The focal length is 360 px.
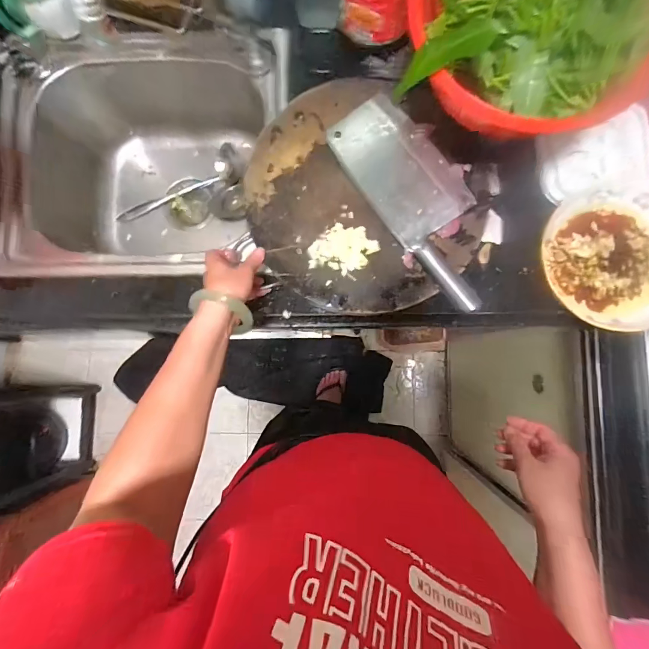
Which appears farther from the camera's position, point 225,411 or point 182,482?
point 225,411

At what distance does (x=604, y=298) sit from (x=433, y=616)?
47.7 cm

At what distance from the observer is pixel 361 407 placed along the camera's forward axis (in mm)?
1295

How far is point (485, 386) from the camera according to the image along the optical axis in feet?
3.566

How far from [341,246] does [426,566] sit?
36.3cm

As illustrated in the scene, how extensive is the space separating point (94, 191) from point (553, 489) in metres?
0.875

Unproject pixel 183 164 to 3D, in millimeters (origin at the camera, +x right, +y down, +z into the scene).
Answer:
(-311, -352, 785)

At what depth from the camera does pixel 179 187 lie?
744 millimetres

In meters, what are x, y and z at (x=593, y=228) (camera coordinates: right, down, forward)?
(0.381, -0.137, 0.504)

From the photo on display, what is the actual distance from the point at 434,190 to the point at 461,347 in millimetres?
794

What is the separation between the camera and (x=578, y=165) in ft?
1.669

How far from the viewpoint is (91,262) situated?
52.9cm

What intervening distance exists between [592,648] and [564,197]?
0.502 metres

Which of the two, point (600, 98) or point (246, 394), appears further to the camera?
point (246, 394)

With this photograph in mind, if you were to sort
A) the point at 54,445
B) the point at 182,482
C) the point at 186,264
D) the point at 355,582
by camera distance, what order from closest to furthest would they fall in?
the point at 355,582 → the point at 182,482 → the point at 186,264 → the point at 54,445

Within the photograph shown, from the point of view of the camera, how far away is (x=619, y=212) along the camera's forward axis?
1.663 ft

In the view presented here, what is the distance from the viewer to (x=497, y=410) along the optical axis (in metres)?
1.052

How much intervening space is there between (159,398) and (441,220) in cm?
39.1

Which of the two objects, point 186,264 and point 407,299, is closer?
point 407,299

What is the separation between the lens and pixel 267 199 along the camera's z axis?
1.605 ft

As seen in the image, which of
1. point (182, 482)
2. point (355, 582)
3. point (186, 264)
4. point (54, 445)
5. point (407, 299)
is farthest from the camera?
point (54, 445)

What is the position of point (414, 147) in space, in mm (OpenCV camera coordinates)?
(118, -233, 467)

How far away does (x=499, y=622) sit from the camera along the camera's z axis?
21.8 cm
